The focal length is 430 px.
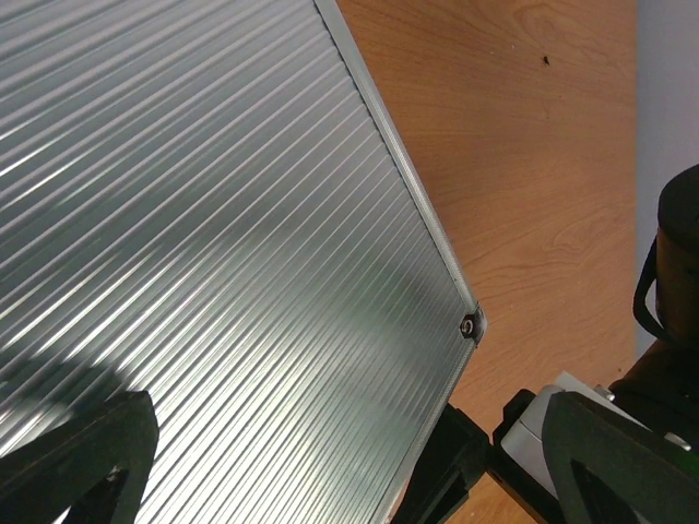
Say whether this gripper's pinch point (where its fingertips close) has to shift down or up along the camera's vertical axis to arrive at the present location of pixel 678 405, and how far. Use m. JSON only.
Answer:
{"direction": "down", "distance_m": 0.022}

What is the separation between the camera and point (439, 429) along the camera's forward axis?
187 millimetres

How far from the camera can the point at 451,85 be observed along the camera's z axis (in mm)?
280

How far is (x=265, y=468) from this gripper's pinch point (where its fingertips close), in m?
0.04

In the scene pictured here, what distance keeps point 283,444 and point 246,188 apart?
7.3cm

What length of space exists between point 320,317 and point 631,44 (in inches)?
25.74

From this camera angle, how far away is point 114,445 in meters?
0.08

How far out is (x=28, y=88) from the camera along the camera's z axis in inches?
3.28

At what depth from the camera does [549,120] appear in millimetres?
389

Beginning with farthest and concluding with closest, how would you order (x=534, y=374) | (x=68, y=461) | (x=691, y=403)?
(x=534, y=374), (x=691, y=403), (x=68, y=461)

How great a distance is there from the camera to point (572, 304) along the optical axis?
44.6cm

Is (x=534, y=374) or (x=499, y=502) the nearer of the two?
(x=499, y=502)

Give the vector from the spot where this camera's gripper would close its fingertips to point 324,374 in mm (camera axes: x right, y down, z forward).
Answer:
(-7, -1, 35)

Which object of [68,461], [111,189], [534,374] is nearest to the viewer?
[68,461]

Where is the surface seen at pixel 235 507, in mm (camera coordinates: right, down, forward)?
(-29, 65, 113)

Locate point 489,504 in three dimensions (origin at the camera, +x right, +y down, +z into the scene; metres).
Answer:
(0.117, 0.194, 0.341)

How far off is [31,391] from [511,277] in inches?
12.96

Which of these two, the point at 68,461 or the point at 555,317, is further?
the point at 555,317

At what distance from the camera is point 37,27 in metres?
0.09

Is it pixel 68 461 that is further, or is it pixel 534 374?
pixel 534 374

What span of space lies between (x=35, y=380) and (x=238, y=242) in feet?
0.17

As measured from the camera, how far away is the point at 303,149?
0.13 metres

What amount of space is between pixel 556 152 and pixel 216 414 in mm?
401

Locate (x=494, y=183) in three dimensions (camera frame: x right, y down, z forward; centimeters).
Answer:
(11.2, -6.1, 32.2)

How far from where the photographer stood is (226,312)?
0.11m

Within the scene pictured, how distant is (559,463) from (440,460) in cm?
10.2

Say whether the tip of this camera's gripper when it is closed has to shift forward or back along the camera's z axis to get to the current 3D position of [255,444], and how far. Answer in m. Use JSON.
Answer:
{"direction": "forward", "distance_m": 0.020}
